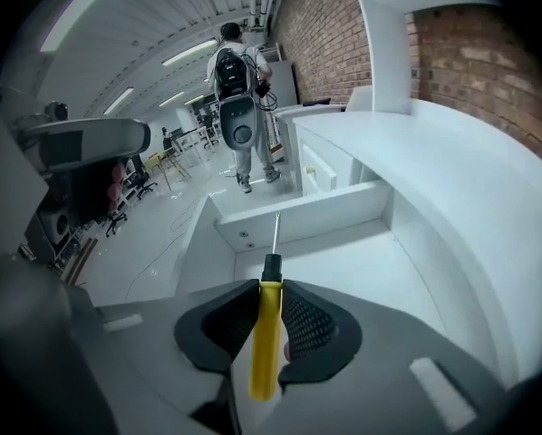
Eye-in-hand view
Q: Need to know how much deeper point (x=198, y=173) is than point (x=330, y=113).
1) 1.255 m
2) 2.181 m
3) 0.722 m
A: 2) 2.181 m
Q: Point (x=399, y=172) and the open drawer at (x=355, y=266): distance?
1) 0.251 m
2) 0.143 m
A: 2) 0.143 m
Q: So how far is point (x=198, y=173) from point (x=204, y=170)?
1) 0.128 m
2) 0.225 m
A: 1) 0.128 m
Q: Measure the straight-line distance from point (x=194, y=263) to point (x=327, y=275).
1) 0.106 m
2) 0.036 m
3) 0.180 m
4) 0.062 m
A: 3) 0.180 m
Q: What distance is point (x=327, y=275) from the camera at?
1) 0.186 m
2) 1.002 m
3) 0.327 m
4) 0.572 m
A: 1) 0.186 m
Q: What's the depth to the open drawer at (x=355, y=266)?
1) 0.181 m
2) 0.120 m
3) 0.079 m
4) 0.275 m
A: 1) 0.181 m
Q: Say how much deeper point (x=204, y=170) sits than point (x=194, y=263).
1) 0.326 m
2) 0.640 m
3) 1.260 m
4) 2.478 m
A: 4) 2.478 m
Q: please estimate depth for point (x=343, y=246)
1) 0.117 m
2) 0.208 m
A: 2) 0.208 m
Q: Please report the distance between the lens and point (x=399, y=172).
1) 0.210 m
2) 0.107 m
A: 2) 0.107 m
